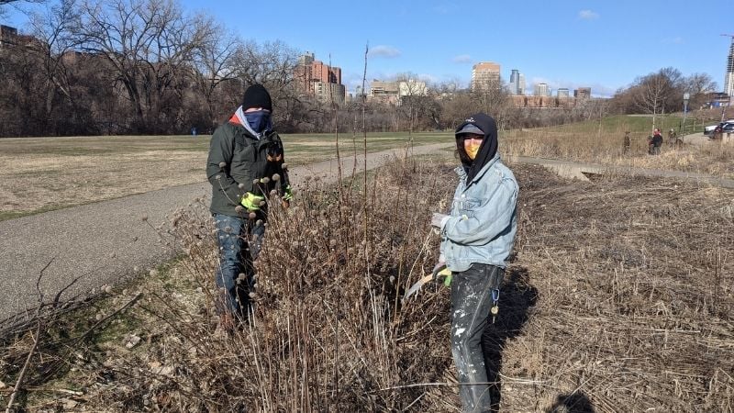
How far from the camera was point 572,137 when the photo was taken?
18312 mm

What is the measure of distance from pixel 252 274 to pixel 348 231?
89 centimetres

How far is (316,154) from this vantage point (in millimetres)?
19094

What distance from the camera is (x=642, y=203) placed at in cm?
832

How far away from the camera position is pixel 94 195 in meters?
9.46

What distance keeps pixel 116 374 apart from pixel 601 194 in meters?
8.73

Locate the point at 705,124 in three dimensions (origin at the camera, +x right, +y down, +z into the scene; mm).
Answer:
(34202, -8307, 49938)

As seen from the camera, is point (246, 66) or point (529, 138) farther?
point (246, 66)

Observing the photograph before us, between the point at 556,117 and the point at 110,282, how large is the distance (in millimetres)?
36408

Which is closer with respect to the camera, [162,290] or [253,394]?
[253,394]

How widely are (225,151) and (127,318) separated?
5.29 ft

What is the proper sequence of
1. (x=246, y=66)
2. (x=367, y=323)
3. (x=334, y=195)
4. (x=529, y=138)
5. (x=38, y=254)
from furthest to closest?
(x=246, y=66) → (x=529, y=138) → (x=38, y=254) → (x=334, y=195) → (x=367, y=323)

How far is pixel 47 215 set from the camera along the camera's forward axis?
7473 mm

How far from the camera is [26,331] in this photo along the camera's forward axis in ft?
11.5

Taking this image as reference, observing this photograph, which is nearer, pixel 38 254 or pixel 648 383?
pixel 648 383

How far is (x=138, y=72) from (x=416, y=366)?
55.0 m

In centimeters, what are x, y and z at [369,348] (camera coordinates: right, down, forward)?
(1, 81, 282)

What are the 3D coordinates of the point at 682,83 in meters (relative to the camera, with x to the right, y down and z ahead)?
(38.98, -15.26, 61.06)

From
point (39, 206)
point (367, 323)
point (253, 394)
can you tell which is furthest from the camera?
point (39, 206)

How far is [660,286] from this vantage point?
4461 millimetres

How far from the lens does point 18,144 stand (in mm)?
25344

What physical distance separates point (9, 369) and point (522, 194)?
8539mm

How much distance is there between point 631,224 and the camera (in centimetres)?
693
